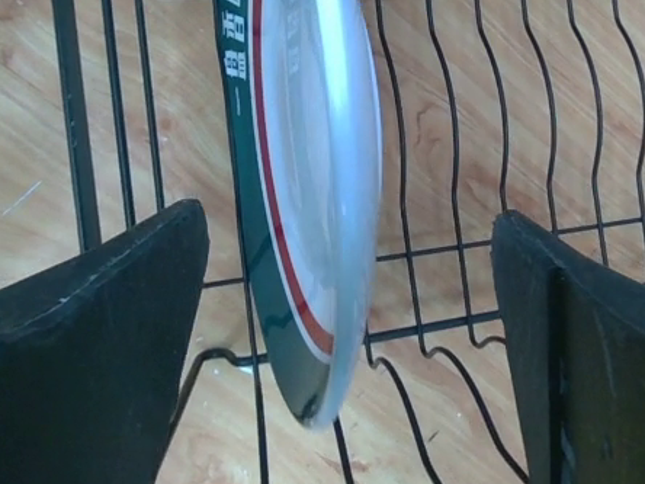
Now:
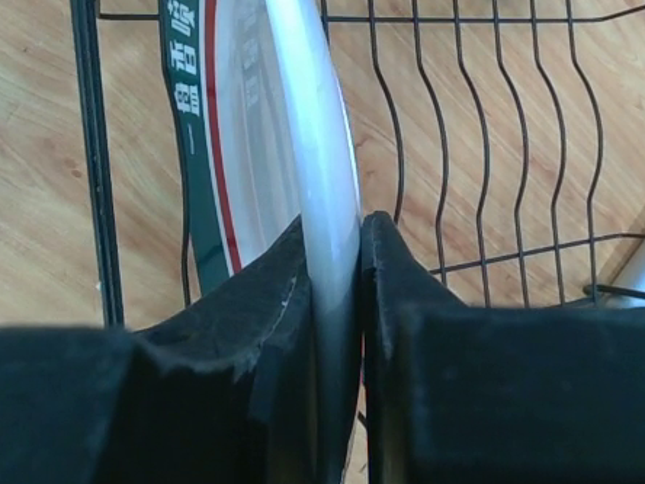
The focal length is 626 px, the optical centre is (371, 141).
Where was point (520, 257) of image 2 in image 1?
[600, 228]
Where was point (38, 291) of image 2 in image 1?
hidden
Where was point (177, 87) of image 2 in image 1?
[227, 54]
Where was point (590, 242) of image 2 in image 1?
out of view
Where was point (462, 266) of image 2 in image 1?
hidden
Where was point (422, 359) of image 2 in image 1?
on the gripper
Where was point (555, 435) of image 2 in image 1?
on the gripper
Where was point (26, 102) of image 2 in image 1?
[106, 78]
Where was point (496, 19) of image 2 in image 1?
out of view
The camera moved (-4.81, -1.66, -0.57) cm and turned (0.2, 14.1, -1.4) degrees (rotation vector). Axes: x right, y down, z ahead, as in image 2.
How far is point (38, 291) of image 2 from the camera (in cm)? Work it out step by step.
Same point in image 1: hidden, so can't triangulate
Depth by eye ≈ 26.3 cm
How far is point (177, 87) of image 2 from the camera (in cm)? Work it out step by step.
Same point in image 1: (227, 54)
Lens distortion: small
With the camera's turn undone = (227, 54) rotated by (-0.2, -14.1, 1.4) degrees = (54, 42)
Disparity in x = 54 - 177 = -123 px
Pixels from centre = 54 - 371 = -317 px
Depth = (focal length * move right - pixels from centre * move ahead) / disparity = (626 * (-4.81) - (-317) * (-0.57)) / (-123) = (-3011.06 - 180.69) / (-123) = -3191.75 / (-123) = 25.9 cm
